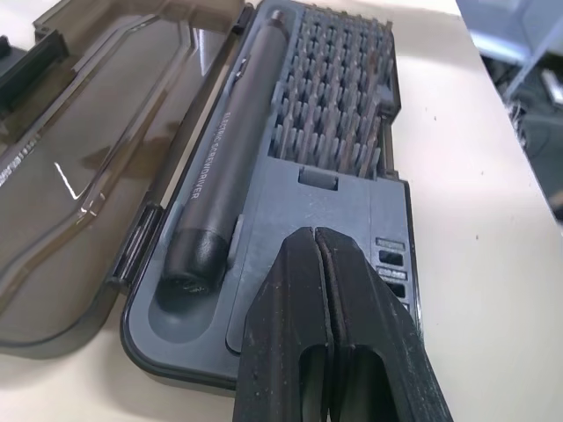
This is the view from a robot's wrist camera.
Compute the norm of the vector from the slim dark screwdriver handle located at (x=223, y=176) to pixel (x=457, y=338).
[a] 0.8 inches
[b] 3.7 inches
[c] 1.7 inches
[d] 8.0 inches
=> [b] 3.7 inches
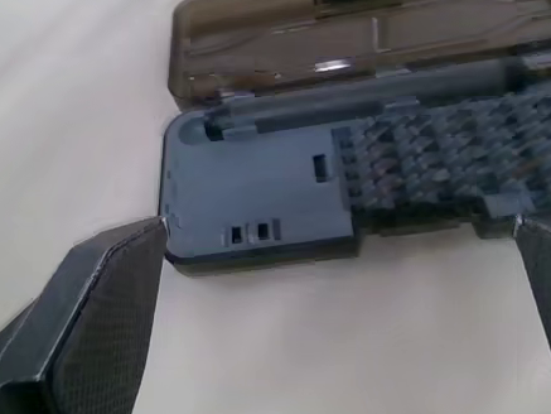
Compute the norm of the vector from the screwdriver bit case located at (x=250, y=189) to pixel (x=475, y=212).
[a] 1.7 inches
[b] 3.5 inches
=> [b] 3.5 inches
